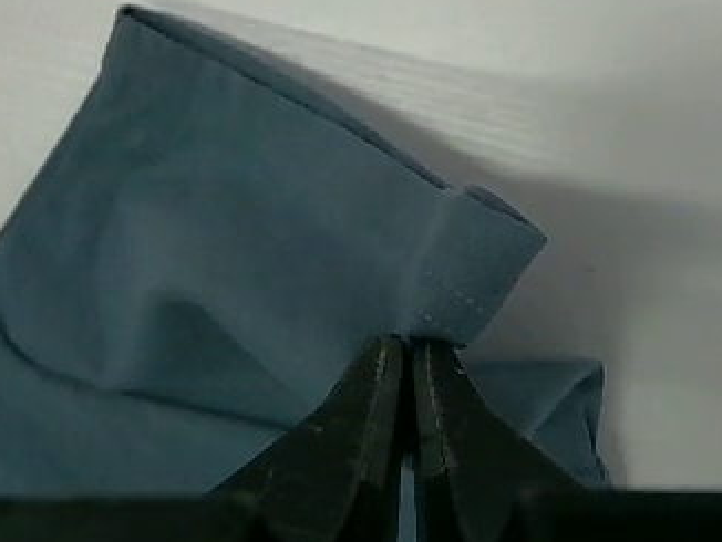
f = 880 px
* **the teal t-shirt at (196, 215) z distance from camera (centimeters):** 26
* **the spot at (91, 432) z distance from camera (centimeters):** 28
* **the spot at (196, 476) z distance from camera (centimeters):** 28
